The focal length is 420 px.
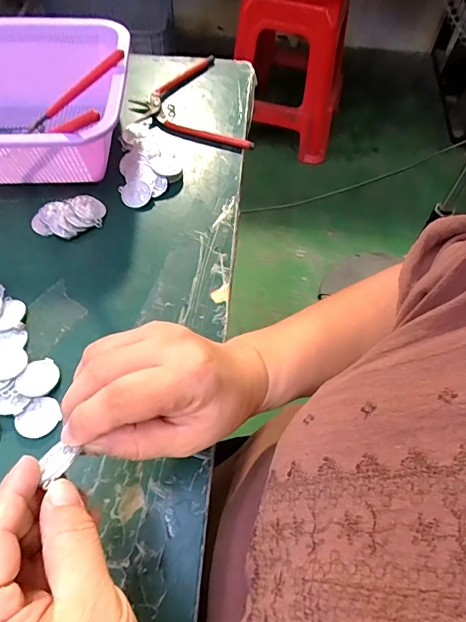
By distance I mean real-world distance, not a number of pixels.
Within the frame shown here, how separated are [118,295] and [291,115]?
128.5cm

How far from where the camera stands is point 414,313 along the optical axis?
237 mm

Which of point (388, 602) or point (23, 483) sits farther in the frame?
point (23, 483)

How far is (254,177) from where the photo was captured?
1.605 meters

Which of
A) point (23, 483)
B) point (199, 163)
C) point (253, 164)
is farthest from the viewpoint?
point (253, 164)

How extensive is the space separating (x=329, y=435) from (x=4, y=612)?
145mm

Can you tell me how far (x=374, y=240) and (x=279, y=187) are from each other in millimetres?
450

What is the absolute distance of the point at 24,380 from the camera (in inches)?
11.91

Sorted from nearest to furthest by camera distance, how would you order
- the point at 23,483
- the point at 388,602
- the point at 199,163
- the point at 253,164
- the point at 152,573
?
the point at 388,602
the point at 23,483
the point at 152,573
the point at 199,163
the point at 253,164

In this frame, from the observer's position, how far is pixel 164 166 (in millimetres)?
416

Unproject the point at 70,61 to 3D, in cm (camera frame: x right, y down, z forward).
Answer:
(-17.4, -26.6, 44.6)

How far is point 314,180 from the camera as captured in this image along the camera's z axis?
1.637 m

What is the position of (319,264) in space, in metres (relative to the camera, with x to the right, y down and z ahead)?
(0.270, -0.144, 1.309)

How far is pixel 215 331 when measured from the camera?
1.099 ft

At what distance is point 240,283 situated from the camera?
1.212 meters

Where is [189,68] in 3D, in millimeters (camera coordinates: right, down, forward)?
(-53, -295, 508)

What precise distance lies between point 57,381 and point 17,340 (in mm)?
49

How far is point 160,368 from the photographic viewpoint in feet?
0.669

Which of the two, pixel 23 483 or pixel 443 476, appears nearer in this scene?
pixel 443 476

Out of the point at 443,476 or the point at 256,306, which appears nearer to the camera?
the point at 443,476

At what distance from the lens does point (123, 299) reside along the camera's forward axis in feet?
1.145

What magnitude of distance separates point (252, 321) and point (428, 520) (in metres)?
1.055
